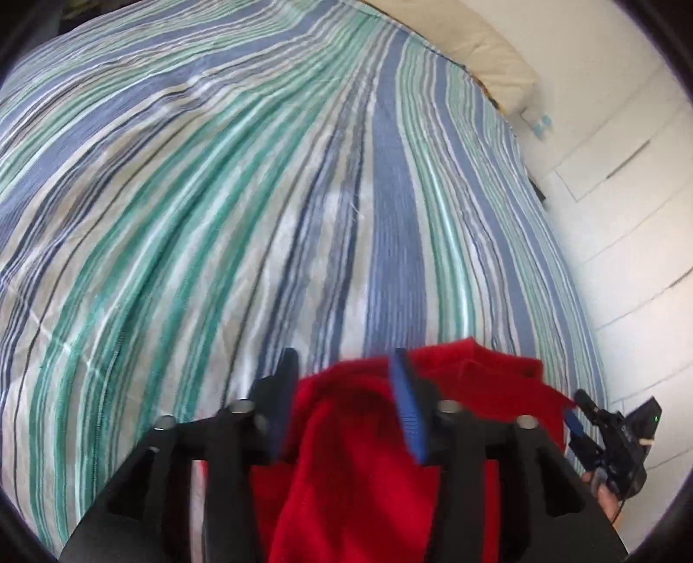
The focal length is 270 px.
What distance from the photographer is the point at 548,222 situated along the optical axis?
684 mm

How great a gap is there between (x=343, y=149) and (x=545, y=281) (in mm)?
453

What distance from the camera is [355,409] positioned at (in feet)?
0.43

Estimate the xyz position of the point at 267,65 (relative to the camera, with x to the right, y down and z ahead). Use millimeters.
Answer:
(-128, -371, 319)

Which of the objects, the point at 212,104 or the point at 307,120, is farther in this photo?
the point at 307,120

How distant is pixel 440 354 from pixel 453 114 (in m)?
0.85

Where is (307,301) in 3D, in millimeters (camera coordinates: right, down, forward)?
(-21, 9, 157)

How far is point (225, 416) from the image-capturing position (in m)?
0.07

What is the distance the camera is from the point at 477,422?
2.57 inches

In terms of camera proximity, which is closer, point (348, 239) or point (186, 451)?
point (186, 451)

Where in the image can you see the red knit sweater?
(360, 468)

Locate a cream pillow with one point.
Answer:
(490, 56)

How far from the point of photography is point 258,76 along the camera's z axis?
0.916 feet

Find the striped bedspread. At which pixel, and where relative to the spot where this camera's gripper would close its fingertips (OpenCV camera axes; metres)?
[303, 217], offset (-0.028, -0.084, 0.055)

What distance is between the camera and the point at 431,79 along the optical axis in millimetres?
707

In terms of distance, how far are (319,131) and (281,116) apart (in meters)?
0.05

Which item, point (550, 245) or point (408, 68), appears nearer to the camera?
point (550, 245)

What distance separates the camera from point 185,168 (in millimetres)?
155

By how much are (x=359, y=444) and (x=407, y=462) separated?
30 mm

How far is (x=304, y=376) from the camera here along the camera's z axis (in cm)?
13.7
